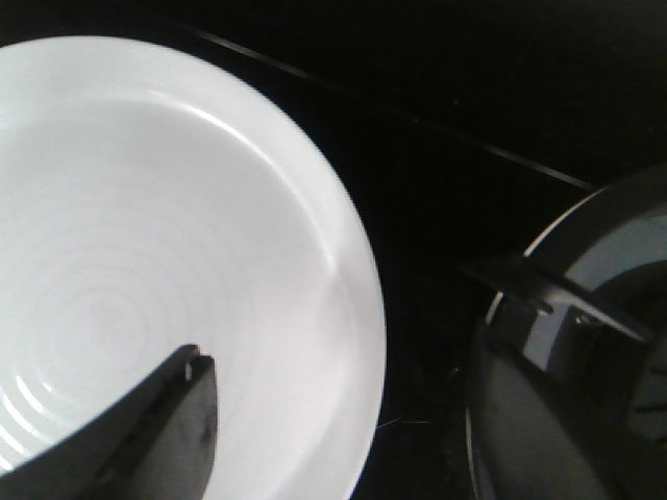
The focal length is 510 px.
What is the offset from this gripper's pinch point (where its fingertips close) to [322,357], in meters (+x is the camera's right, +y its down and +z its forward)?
(-0.005, 0.005, 0.044)

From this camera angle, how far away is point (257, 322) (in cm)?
16.0

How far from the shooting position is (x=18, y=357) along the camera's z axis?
0.154 metres

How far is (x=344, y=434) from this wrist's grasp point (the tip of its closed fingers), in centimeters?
4.8

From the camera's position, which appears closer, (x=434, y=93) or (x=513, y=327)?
(x=513, y=327)

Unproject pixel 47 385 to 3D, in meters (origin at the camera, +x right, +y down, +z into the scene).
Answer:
(-0.084, 0.044, 0.153)

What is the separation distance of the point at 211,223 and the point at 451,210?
82mm

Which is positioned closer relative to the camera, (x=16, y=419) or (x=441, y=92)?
(x=16, y=419)

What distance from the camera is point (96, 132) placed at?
0.161 meters

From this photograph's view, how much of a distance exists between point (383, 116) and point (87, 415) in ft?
0.443

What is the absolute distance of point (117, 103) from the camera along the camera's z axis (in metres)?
0.160

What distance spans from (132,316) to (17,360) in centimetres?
3.6

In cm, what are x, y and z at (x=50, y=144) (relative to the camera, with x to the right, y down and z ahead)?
(-8.7, -2.9, 16.1)

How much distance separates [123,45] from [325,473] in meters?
0.142

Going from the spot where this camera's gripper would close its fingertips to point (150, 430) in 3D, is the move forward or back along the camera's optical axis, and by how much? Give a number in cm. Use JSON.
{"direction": "back", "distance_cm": 3.7}

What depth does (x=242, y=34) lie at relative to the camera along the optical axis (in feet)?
0.606

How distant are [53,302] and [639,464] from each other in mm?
152

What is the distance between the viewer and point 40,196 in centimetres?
16.0

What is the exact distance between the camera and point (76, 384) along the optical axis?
0.153 metres

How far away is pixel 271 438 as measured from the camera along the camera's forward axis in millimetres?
163

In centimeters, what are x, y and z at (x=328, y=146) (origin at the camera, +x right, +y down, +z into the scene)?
(-0.1, -3.3, 18.2)

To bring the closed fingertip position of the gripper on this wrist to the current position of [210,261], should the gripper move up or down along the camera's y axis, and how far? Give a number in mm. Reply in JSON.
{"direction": "up", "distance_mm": 24}

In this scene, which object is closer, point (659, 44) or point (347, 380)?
point (347, 380)

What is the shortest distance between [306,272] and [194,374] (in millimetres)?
66

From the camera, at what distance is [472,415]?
110mm
